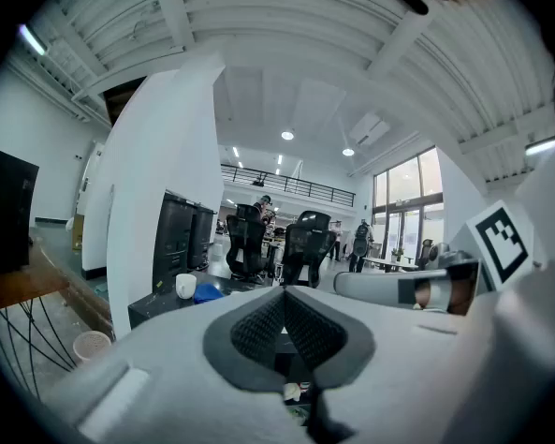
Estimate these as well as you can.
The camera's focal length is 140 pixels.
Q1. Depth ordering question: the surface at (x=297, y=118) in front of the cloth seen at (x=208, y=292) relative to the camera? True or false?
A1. false

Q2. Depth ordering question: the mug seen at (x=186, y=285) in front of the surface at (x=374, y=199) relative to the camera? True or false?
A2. true

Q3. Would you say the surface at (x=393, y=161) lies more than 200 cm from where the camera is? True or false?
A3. true

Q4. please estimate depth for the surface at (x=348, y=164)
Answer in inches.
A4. The camera is 239.4 in from the surface at (x=348, y=164).

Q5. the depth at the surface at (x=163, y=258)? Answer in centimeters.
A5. Around 106.5 cm.

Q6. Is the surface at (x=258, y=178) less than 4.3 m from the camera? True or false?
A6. false

